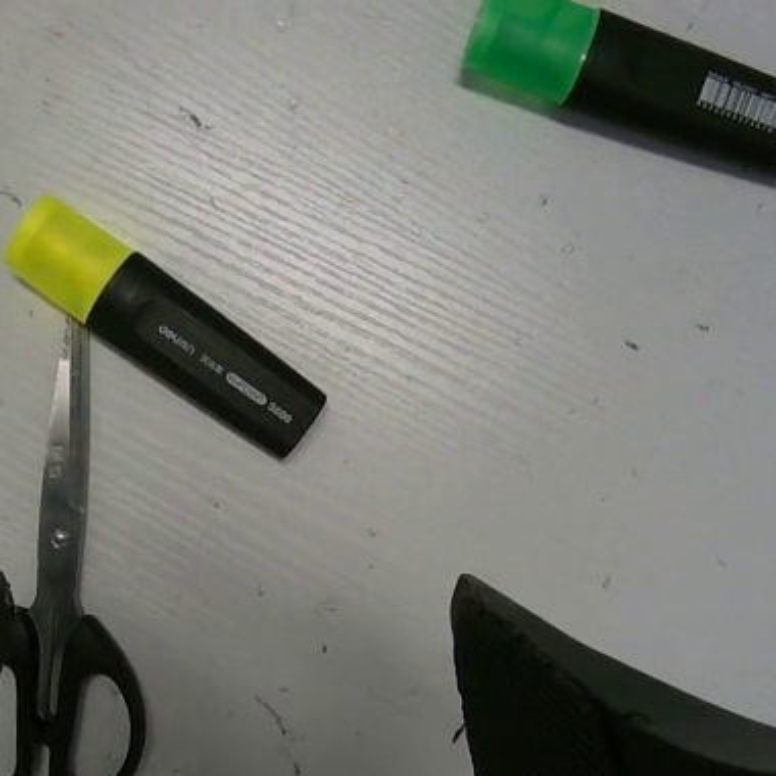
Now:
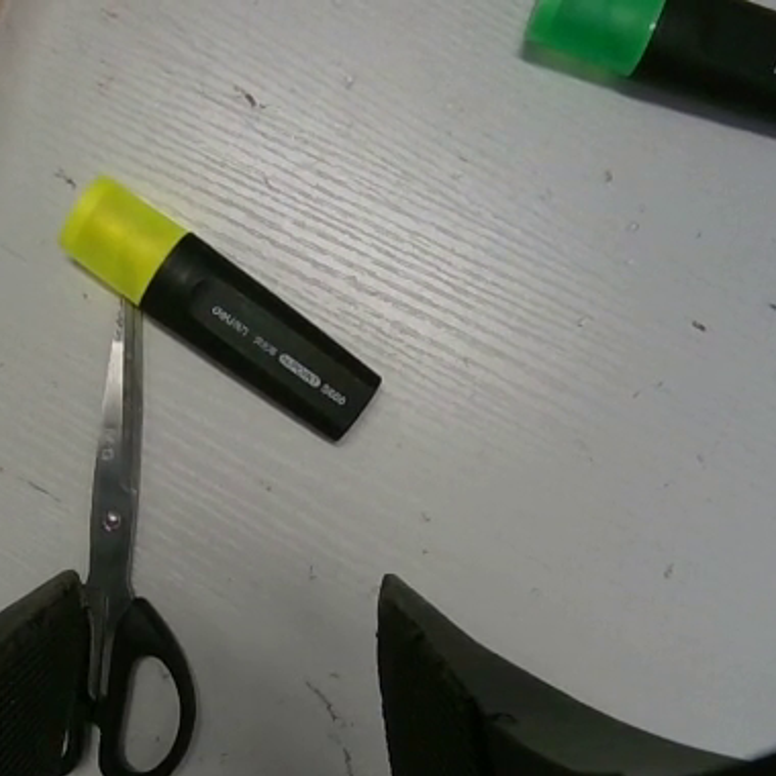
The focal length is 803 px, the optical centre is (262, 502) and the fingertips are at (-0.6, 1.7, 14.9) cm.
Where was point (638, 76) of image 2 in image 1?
[570, 105]
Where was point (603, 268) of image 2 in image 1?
[540, 289]
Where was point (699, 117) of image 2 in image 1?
[628, 145]
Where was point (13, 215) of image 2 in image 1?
out of view
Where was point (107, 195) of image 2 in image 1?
[53, 213]
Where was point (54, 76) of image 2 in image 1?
out of view
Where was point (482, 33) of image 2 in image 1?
[422, 60]
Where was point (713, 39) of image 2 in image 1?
[640, 71]
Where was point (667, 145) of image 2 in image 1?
[600, 171]
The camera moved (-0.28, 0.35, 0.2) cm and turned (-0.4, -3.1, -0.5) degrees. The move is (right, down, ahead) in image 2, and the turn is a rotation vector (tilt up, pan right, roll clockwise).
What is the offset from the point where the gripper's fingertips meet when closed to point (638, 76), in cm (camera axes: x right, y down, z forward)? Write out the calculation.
Match in image 1: (570, 105)
Lens distortion: small
With the camera's turn undone = (570, 105) rotated by (0.4, 3.1, 0.5) degrees = (626, 92)
Parallax in y = 92 - 76 = 16 px
Pixels from centre = 92 - 502 = -410 px
Depth = (focal length * move down - pixels from centre * move ahead) / parallax = (803 * 0.35 - (-410) * 0.2) / 16 = (281.05 - (-82)) / 16 = 363.05 / 16 = 22.7 cm
Right of the camera: about 10.8 cm
Down from the camera: about -12.2 cm
Offset = (right, down, depth) - fingertips = (10.8, -12.2, 22.7) - (-0.6, 1.7, 14.9) = (11.4, -13.9, 7.8) cm
Between the fingers? no
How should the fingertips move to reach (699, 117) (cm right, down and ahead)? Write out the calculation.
Match in image 1: (628, 145)
Lens distortion: too large to triangulate
Depth: about 23.1 cm
Right of the camera: about 12.8 cm
Down from the camera: about -11.2 cm
Offset = (right, down, depth) - fingertips = (12.8, -11.2, 23.1) - (-0.6, 1.7, 14.9) = (13.4, -12.9, 8.2) cm
Between the fingers? no
